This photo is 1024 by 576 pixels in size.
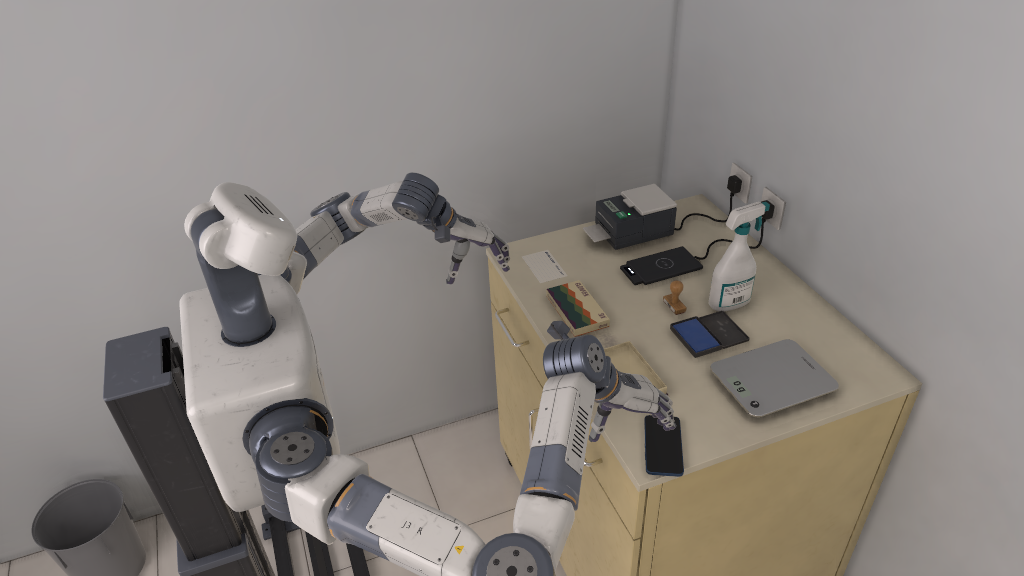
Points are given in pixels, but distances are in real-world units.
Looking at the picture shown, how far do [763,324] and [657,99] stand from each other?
0.83 metres

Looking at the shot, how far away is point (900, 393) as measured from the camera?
5.261 ft

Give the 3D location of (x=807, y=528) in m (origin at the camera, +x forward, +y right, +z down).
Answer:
(1.816, 0.701, 0.571)

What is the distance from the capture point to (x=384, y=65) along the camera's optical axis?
6.279ft

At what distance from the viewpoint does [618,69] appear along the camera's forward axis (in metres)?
2.17

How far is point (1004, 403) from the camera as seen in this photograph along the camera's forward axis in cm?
144.0

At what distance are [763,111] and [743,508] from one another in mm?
950

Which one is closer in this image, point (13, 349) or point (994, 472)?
point (994, 472)

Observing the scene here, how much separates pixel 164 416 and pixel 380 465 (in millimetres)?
1559

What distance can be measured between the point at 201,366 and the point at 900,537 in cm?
161.5

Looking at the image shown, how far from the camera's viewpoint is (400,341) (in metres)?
2.45

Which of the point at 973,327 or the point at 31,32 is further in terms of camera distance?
the point at 31,32

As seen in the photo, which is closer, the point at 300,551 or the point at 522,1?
the point at 522,1

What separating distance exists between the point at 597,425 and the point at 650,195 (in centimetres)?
97.6

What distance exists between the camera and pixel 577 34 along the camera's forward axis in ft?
6.76

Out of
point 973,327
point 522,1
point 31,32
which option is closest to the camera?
point 973,327

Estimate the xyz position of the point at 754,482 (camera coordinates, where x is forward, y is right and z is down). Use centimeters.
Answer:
(159.4, 50.5, 40.5)

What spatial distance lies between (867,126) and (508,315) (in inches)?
37.75

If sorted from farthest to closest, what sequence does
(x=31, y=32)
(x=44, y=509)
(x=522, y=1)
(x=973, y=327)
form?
1. (x=44, y=509)
2. (x=522, y=1)
3. (x=31, y=32)
4. (x=973, y=327)

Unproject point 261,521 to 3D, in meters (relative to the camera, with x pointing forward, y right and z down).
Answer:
(2.447, -0.801, 0.746)

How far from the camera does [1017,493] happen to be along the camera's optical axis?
146.4cm

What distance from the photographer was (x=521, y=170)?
2244 millimetres

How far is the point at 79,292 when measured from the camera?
1958 millimetres
